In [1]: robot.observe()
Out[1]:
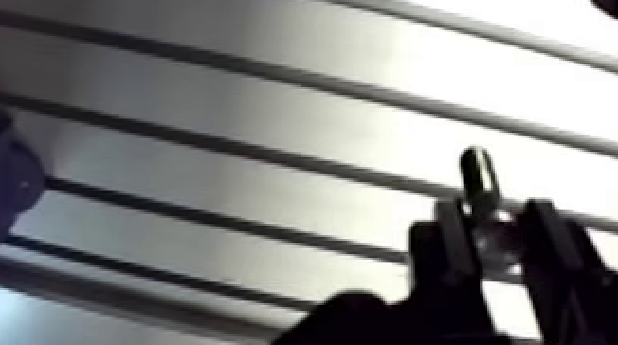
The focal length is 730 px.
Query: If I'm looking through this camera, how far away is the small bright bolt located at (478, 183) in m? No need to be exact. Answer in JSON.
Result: {"result_m": 0.19}
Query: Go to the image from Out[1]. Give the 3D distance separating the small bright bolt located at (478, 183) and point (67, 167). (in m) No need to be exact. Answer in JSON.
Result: {"result_m": 0.31}
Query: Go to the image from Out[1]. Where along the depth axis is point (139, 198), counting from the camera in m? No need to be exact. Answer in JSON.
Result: {"result_m": 0.44}
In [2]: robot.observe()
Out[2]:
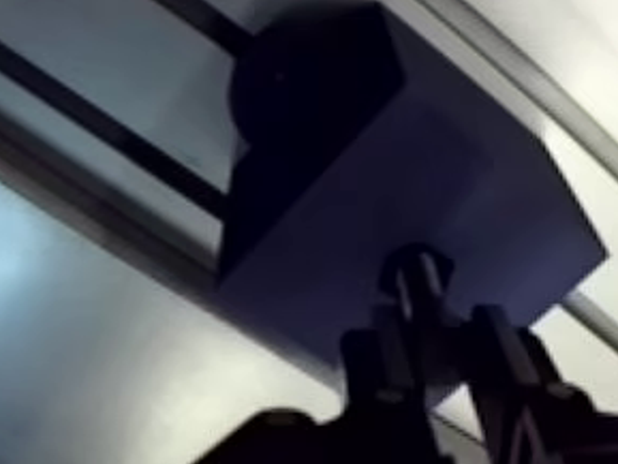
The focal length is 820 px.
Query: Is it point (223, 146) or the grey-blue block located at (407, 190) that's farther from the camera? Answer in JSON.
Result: {"result": "point (223, 146)"}
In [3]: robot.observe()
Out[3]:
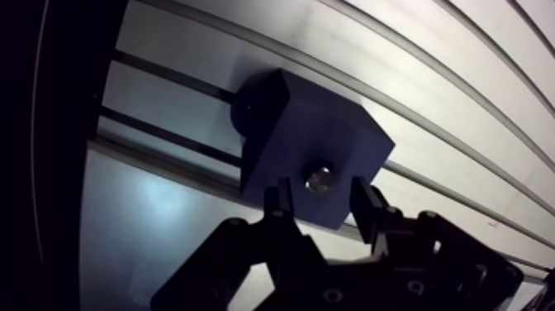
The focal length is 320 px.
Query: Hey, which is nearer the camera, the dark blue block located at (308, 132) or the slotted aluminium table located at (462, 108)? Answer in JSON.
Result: {"result": "dark blue block"}
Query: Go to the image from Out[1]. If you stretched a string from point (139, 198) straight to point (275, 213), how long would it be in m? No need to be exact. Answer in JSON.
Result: {"result_m": 0.09}
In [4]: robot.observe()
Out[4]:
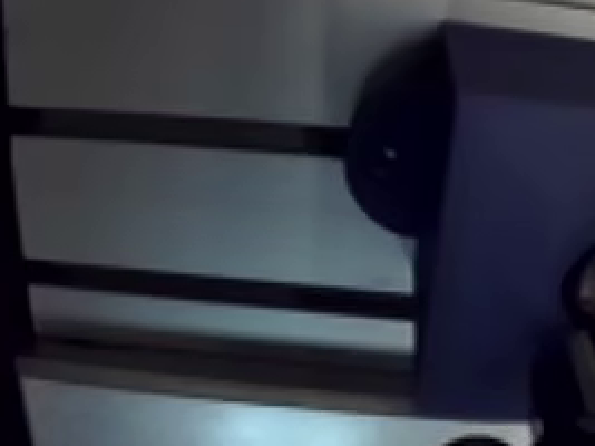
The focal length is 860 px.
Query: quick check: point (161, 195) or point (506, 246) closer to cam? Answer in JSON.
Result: {"result": "point (506, 246)"}
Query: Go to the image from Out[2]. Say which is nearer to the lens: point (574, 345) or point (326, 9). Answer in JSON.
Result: {"result": "point (326, 9)"}
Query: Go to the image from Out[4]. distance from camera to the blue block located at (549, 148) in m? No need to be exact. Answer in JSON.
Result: {"result_m": 0.16}
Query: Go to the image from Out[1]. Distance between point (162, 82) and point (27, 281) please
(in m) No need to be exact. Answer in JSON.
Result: {"result_m": 0.18}
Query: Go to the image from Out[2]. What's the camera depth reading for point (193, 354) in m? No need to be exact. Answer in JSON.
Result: {"result_m": 0.30}
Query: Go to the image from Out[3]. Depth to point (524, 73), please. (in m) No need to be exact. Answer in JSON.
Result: {"result_m": 0.23}
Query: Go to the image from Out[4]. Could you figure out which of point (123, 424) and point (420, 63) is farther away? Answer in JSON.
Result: {"result": "point (123, 424)"}
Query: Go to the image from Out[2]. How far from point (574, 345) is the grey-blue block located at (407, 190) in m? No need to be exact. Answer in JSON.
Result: {"result_m": 0.15}
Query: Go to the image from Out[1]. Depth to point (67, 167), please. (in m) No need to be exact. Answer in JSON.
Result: {"result_m": 0.43}
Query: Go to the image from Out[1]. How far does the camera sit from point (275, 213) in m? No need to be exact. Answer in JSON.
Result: {"result_m": 0.44}
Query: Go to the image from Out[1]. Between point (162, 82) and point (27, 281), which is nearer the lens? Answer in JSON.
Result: {"result": "point (162, 82)"}
